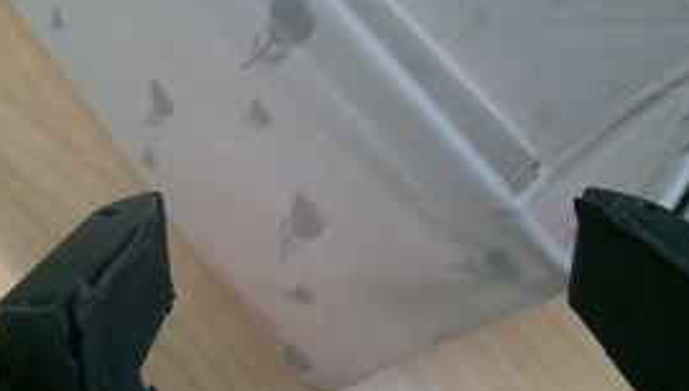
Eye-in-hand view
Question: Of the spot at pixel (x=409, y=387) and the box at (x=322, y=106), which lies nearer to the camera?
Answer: the box at (x=322, y=106)

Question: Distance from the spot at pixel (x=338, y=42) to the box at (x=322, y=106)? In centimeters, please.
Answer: about 2.3 centimeters

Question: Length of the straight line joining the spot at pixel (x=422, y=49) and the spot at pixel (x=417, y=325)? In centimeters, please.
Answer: about 31.2 centimeters

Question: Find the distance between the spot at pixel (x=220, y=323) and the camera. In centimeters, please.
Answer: about 30.0 centimeters

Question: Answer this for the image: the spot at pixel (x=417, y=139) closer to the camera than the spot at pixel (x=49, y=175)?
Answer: yes

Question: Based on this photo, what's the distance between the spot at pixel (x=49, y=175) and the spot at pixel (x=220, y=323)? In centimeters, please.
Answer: about 12.6 centimeters

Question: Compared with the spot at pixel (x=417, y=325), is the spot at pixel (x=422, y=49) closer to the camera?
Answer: no

